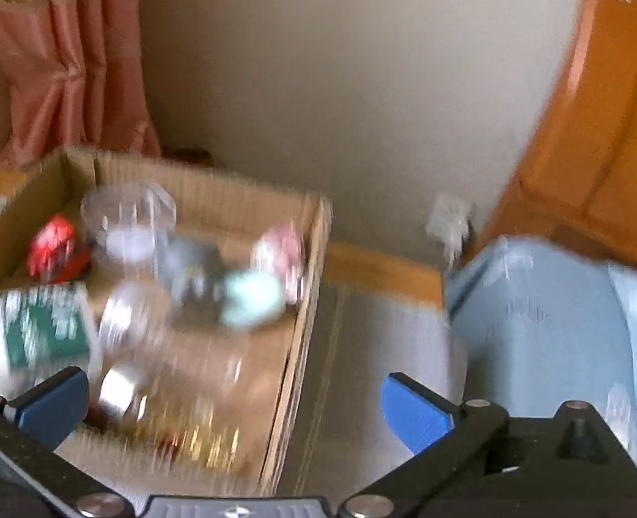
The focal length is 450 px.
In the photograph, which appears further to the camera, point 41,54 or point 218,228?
point 41,54

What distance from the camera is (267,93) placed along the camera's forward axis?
847 millimetres

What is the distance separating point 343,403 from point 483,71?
0.65 metres

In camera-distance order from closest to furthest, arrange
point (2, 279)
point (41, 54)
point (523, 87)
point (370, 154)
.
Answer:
point (2, 279) → point (41, 54) → point (523, 87) → point (370, 154)

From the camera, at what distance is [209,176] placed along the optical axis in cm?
37.1

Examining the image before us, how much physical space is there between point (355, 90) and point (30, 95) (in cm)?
57.0

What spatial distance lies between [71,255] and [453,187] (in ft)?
2.51

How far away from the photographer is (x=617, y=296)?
25.48 inches

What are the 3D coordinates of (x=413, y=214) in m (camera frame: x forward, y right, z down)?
(0.977, 0.207, -0.094)

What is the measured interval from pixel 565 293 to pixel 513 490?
674 millimetres

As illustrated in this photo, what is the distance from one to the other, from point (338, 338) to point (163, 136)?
30.07 inches

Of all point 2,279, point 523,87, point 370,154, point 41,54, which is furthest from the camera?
point 370,154

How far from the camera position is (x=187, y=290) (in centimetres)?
30.6

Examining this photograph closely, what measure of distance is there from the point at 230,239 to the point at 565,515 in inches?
15.01

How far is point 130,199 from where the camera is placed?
0.37 meters

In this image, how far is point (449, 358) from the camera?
39.4cm

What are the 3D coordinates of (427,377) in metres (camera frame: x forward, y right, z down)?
(0.369, 0.094, 0.097)

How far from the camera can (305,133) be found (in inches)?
35.25

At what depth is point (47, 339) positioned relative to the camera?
243mm

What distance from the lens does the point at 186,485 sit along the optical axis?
0.693 ft

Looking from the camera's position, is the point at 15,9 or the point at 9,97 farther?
the point at 9,97

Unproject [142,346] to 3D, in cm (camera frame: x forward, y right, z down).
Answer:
(30.7, -12.5, 6.3)

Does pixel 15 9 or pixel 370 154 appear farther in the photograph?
pixel 370 154
